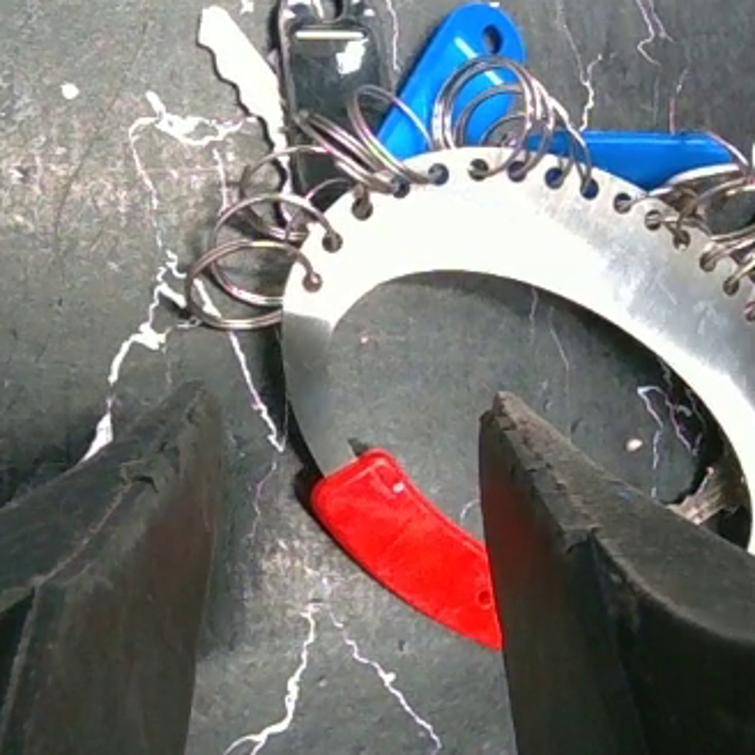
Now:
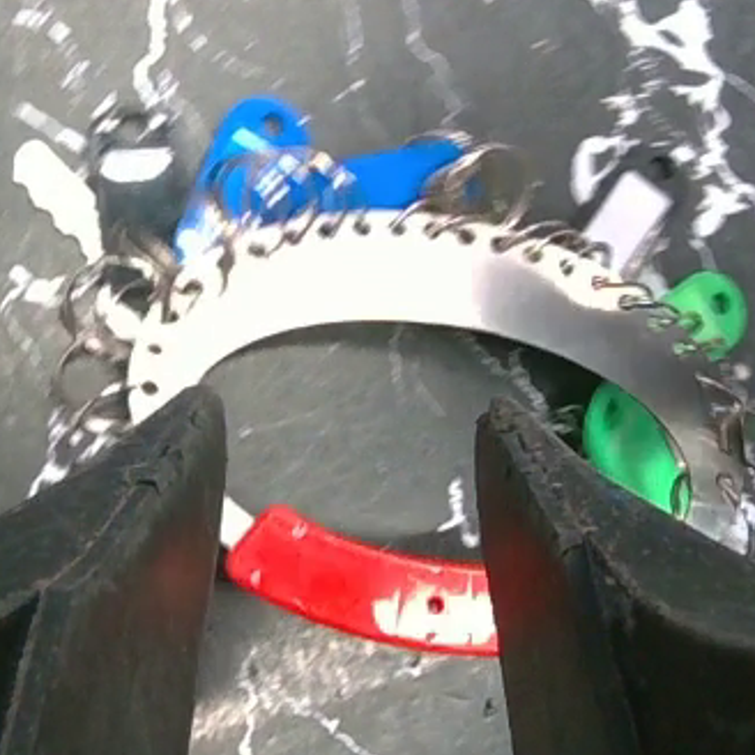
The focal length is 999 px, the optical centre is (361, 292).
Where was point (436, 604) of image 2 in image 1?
hidden
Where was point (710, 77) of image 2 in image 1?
out of view
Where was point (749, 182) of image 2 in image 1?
out of view
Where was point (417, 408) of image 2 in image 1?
[545, 354]
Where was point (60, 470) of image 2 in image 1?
[157, 335]
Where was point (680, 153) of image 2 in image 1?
out of view
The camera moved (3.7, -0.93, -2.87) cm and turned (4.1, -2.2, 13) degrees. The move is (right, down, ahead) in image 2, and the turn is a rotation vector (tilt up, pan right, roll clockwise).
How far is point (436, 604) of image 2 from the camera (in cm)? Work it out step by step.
Same point in image 1: hidden, so can't triangulate
Depth by eye ≈ 19.5 cm
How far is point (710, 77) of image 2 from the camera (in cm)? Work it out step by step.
Same point in image 1: out of view, so can't triangulate
Depth by eye ≈ 28.2 cm
